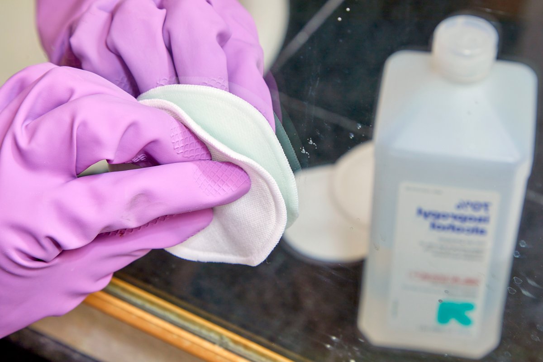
**Width across the bottle label @ (x=440, y=258), please. Spell it out.**
five centimetres

**From this photo, how wide is the folded white cloth @ (x=245, y=151)? Spell it out.**
eight centimetres

**What's the physical length of the bottle label @ (x=440, y=258)? Spell it out.**
seven centimetres

**Before I do anything, I need to know how wide the white bottle cap @ (x=464, y=48) is. Spell it out.**
three centimetres

